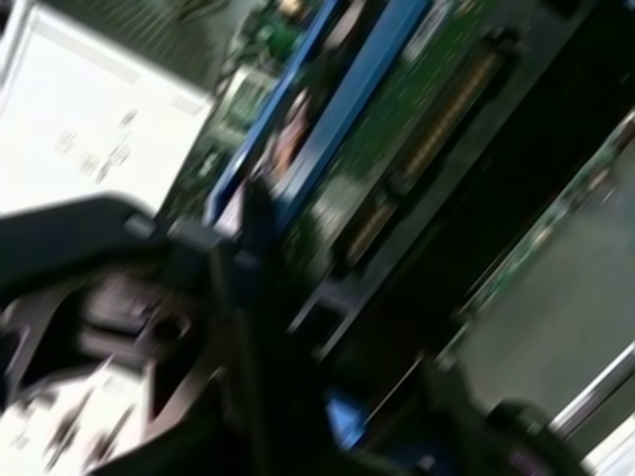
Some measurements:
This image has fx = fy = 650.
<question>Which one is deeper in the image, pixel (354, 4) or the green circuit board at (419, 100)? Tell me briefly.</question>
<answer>I'd go with pixel (354, 4).</answer>
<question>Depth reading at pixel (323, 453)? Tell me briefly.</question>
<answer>Roughly 8.0 cm.</answer>
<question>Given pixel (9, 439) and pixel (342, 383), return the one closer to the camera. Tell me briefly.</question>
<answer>Pretty sure it's pixel (342, 383).</answer>
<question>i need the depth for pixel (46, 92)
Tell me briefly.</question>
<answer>Its depth is about 26.2 cm.</answer>
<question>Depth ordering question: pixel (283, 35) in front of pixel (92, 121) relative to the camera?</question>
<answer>No.</answer>
